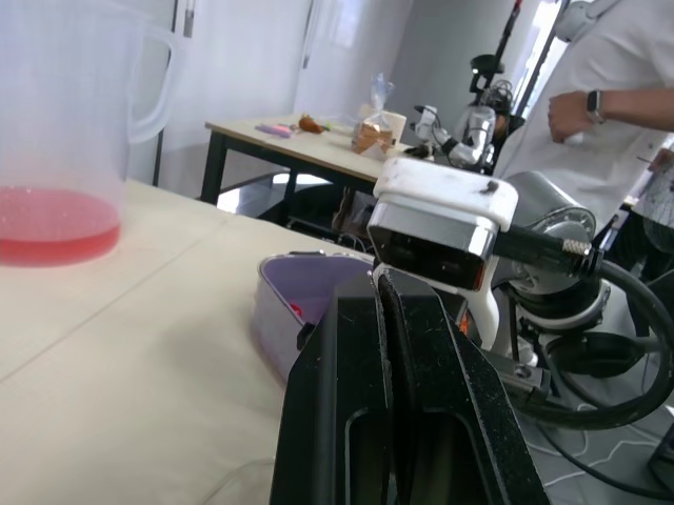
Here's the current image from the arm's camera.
Let me know the depth of the point at <486, 326>. -> 16.3 cm.
Give the depth of the point at <617, 175> relative to the camera. -> 93.3 cm.
What's the depth of the point at <186, 359> in this frame? -> 35.4 cm.
Is it the case that the point at <626, 174> is closer to the camera than the point at <126, 108>? -> No.
Quick one: depth of the point at <597, 275>? -> 12.9 cm.
Tell me how far it is between the point at <617, 175> and the point at <502, 164>. -> 25.5 cm.
I need to know: is the point at <502, 164> over 200 cm from the camera? -> No.
